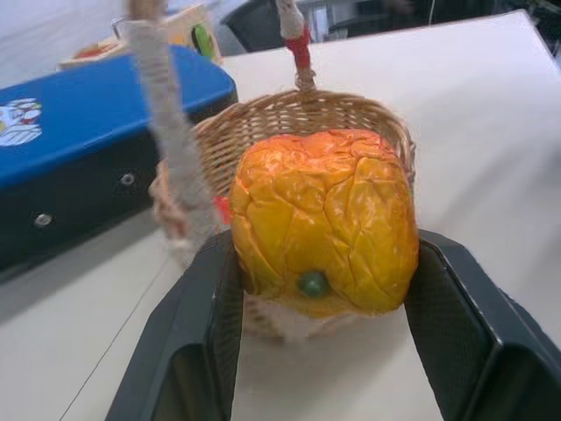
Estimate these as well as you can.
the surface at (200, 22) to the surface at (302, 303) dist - 780 millimetres
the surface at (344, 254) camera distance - 76 millimetres
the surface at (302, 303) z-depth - 83 millimetres
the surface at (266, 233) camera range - 79 millimetres
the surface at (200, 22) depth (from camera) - 719 millimetres
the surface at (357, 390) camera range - 207 millimetres
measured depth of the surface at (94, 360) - 269 millimetres
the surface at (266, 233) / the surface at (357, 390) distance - 171 millimetres
